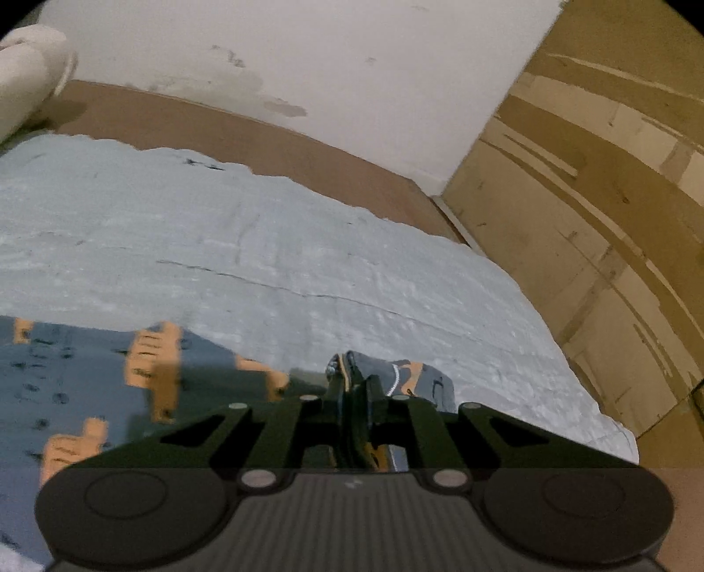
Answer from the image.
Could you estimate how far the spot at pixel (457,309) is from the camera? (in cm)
55.1 cm
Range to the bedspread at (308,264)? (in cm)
43.9 cm
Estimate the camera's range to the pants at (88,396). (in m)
0.166 m
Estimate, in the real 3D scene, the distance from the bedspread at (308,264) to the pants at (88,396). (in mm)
323 mm
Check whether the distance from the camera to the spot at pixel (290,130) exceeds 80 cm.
yes
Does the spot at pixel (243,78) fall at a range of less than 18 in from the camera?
no
